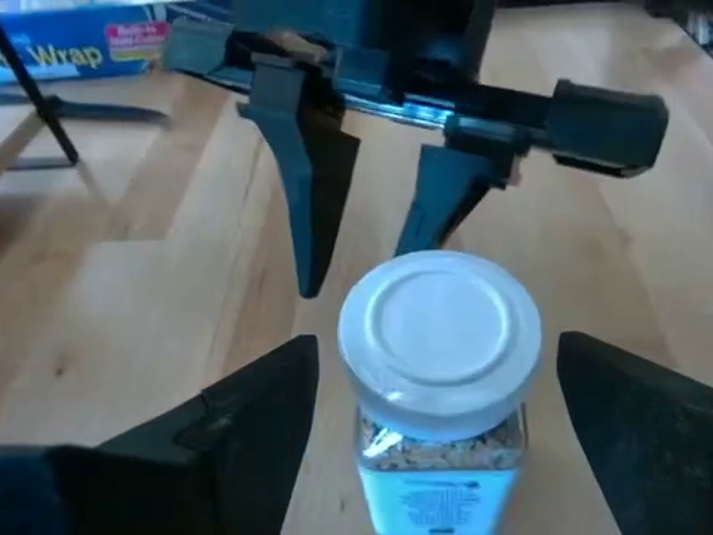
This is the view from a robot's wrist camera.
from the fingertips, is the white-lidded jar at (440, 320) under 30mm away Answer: Yes.
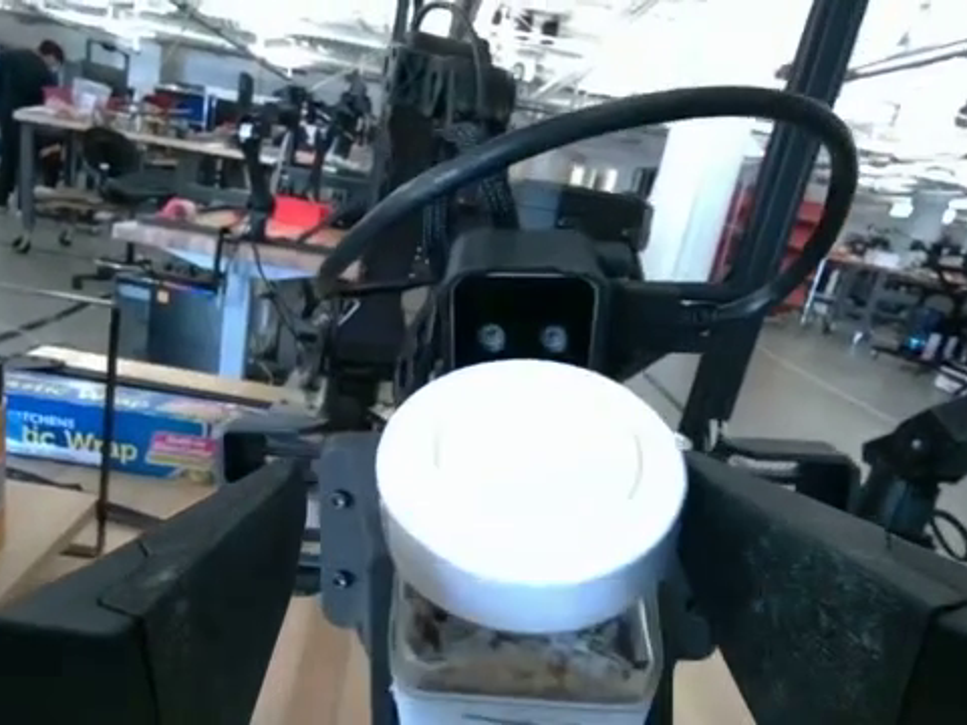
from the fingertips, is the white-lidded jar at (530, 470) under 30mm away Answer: Yes.
